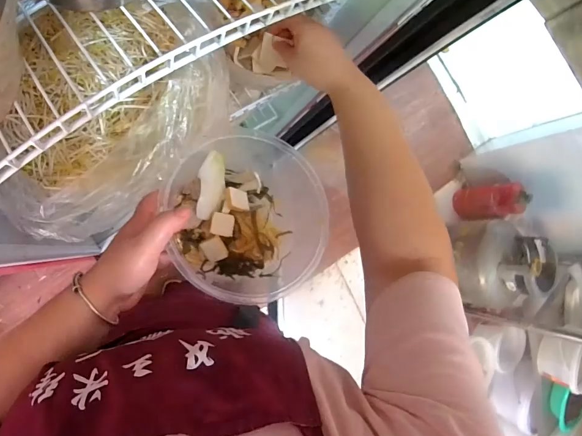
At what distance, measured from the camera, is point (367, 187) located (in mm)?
371

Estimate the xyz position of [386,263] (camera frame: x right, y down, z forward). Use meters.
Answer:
(0.090, 0.039, 0.342)

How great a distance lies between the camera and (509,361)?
1.580 m

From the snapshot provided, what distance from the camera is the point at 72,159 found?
0.408 m

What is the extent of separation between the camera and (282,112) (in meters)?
0.845

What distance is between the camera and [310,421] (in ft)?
0.709

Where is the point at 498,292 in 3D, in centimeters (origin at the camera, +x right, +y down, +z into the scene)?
(78.7, 23.2, 123.4)

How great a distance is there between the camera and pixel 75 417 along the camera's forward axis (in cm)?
18.1

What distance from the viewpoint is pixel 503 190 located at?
1.678 metres

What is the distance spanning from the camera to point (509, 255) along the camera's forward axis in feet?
3.926

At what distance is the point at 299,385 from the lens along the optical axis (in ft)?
0.804
